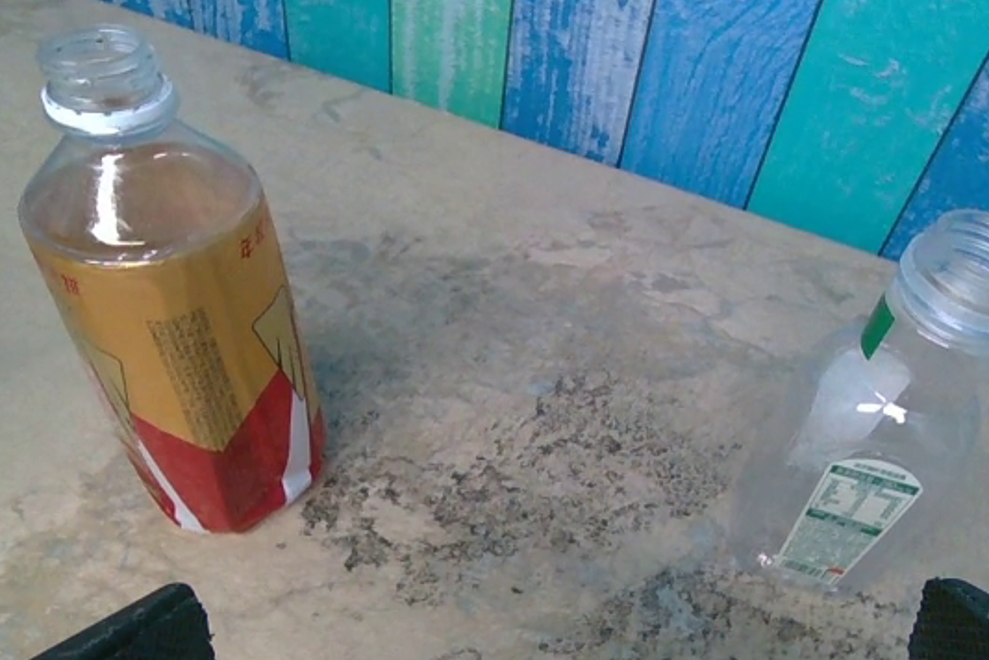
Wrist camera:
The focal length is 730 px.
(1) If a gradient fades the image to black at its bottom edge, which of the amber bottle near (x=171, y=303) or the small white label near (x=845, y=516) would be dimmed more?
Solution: The small white label
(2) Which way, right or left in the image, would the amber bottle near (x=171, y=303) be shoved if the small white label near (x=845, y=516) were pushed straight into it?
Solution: Left
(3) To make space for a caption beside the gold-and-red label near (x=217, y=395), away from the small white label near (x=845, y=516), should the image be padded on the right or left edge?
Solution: Left
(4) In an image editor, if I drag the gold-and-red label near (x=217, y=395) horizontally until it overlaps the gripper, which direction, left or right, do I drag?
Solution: Right
